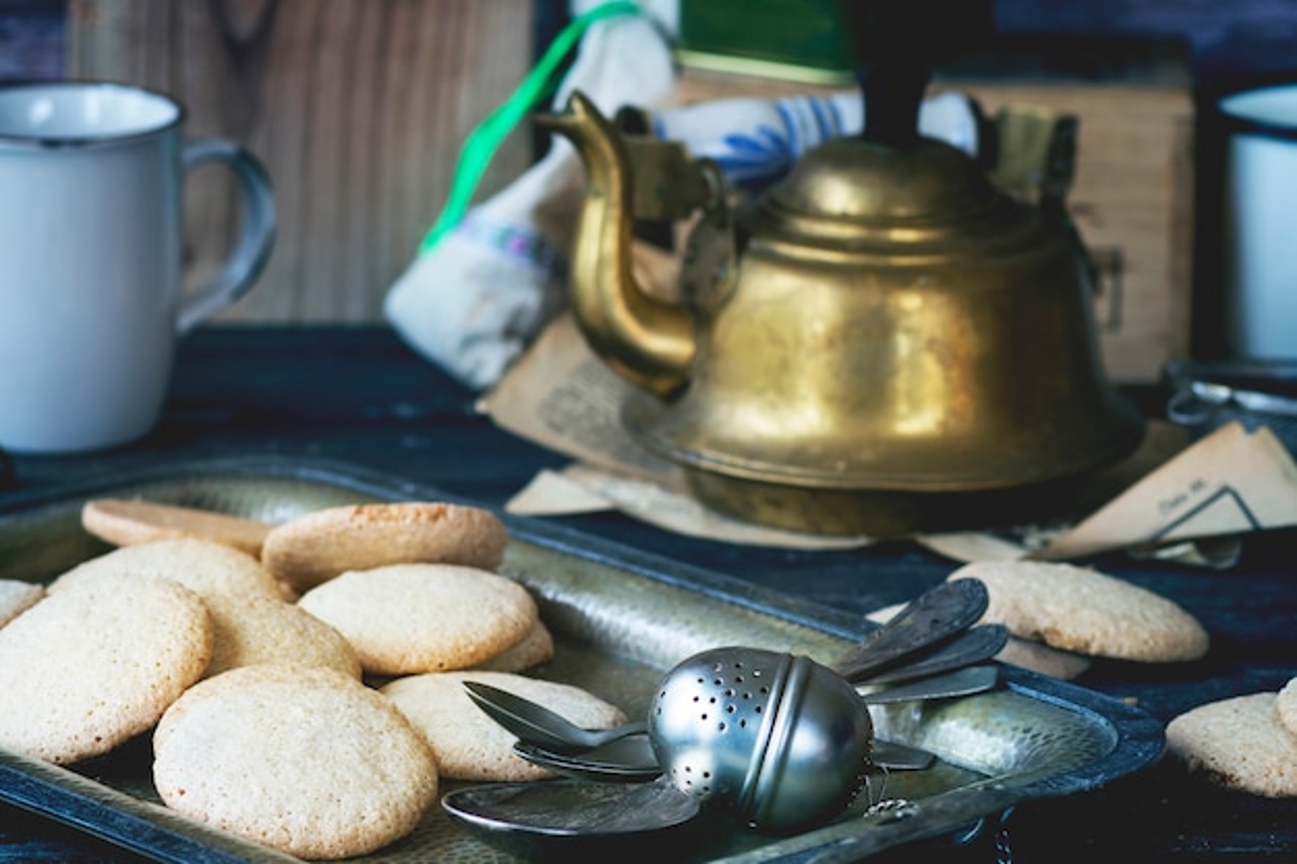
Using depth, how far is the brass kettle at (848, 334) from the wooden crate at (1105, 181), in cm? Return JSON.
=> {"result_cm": 25.1}
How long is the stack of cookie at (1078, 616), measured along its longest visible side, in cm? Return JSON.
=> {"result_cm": 10.1}
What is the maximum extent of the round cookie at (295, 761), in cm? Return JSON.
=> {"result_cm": 7.4}
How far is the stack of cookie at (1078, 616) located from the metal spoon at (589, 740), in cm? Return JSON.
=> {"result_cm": 16.3}
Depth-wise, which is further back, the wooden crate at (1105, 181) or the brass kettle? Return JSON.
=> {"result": "wooden crate"}
